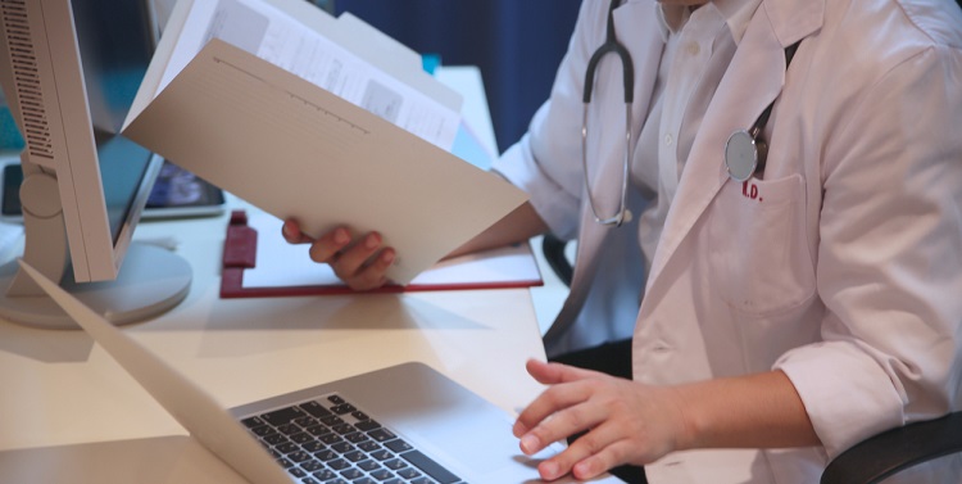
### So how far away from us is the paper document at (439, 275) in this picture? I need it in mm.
About 1523 mm.

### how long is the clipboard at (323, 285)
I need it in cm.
About 30.9 cm.

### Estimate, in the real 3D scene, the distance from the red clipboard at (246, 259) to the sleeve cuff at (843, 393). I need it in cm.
About 60.1 cm.

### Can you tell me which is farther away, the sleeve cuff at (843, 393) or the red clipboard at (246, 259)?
The red clipboard.

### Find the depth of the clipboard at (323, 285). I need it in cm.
About 149.1 cm.

